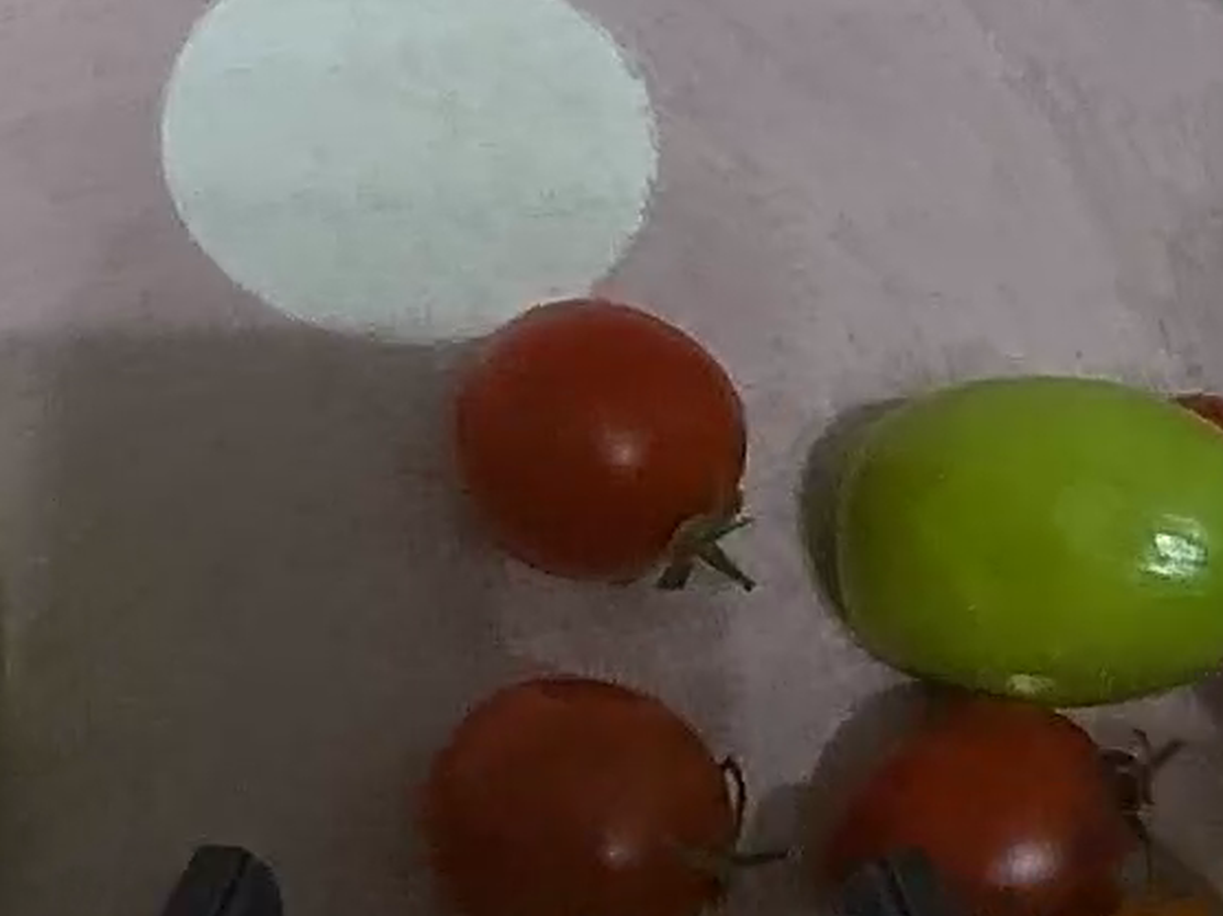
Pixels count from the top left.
Swinging the camera left or right would put the green fruit at (1044, 537) closer to the centre of view. Which is it?
Right.
In a mirrored, selfie-style preview of this shot, which way from the dark red tomato at (593, 418) is the green fruit at (1044, 537): right or left?
Left.
